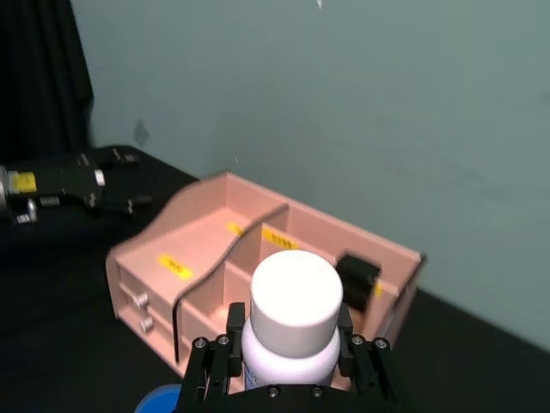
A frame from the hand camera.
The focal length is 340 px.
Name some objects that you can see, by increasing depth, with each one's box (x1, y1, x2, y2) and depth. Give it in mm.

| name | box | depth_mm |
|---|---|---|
| pink desk organizer | [107, 173, 424, 376] | 345 |
| black curtain | [0, 0, 93, 163] | 902 |

